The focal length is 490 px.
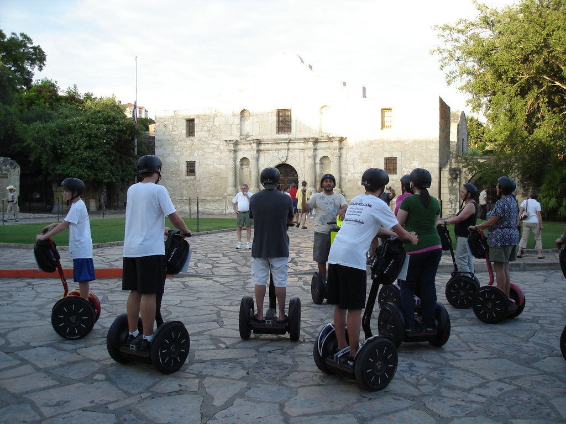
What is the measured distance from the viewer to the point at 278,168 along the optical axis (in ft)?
103

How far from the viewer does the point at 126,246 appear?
165 inches

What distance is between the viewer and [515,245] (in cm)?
614

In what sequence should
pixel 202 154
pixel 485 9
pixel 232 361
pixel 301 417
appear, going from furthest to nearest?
pixel 202 154
pixel 485 9
pixel 232 361
pixel 301 417

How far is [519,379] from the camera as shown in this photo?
4.19 m

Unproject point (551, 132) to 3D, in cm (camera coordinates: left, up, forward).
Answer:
(-1293, 381, 2344)

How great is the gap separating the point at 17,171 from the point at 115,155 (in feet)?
20.5

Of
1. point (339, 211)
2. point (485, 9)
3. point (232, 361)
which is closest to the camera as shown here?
point (232, 361)

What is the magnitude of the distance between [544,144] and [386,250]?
2243cm

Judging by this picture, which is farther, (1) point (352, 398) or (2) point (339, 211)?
(2) point (339, 211)

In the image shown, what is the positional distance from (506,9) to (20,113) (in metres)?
29.7

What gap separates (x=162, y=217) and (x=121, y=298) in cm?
353

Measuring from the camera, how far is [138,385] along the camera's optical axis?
13.2 ft

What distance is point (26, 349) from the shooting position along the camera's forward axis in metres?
4.89

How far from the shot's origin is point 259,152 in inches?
1236

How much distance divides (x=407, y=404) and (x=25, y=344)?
12.7ft

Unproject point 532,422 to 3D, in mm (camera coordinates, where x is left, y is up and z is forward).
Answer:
(-1728, -1460, 3383)

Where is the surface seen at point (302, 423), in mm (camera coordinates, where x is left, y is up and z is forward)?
(-132, -1462, 3361)

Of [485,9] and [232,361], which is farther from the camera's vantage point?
[485,9]

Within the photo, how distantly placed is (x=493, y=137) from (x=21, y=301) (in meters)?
23.6

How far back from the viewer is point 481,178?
25656 millimetres

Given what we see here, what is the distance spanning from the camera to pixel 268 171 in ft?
17.2

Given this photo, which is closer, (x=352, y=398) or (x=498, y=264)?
(x=352, y=398)
